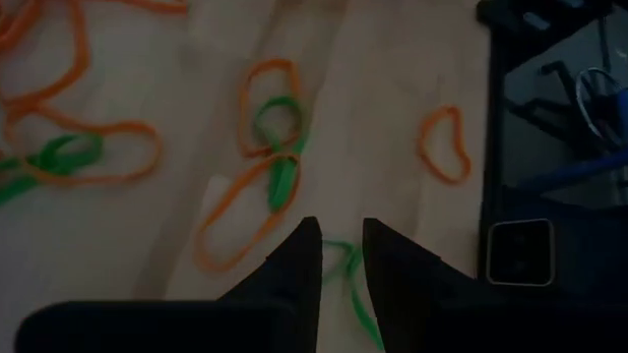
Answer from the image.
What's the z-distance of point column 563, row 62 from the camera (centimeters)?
about 182 centimeters
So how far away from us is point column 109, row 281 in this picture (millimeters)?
about 152 millimeters
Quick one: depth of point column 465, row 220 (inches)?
about 10 inches
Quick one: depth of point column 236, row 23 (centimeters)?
about 22 centimeters
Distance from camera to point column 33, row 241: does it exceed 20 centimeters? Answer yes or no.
no
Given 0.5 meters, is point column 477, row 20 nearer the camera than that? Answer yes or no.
yes
